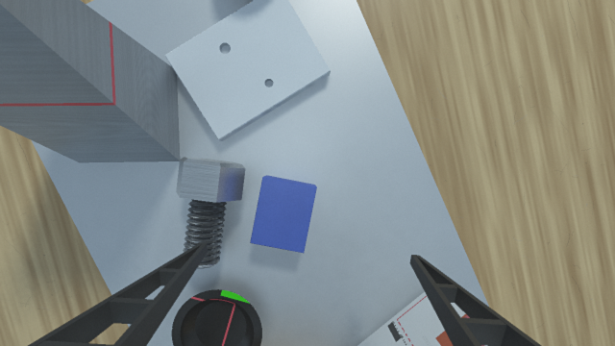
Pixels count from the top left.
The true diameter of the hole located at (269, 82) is 0.5 cm.
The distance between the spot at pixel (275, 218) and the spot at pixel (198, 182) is 4.4 cm.
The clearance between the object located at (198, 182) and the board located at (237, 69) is 1.2 cm.
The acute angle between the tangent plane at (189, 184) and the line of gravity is 90 deg.
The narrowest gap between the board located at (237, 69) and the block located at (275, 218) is 3.1 cm.
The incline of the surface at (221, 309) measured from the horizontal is 0 deg.
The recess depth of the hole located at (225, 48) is 0.4 cm.
